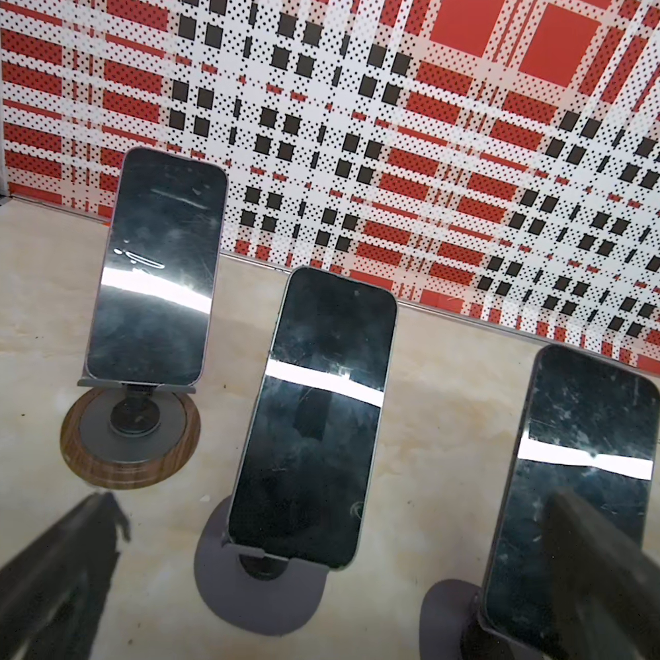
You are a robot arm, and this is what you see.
Would a move to the left bring the gripper in line with the grey stand located at (256, 600)? Answer yes or no.
yes

Give the vertical distance between the gripper's pointing direction and the grey stand located at (256, 600) in the hand-mounted camera view. Report lengths in cm.
down by 19.4

How far are the pincers' tips from the wood-rimmed stand located at (159, 443), in cm?
26.2

Tell me the along-axis distance from the gripper's tips to the grey stand located at (256, 600). Report lengths in cm.
9.0

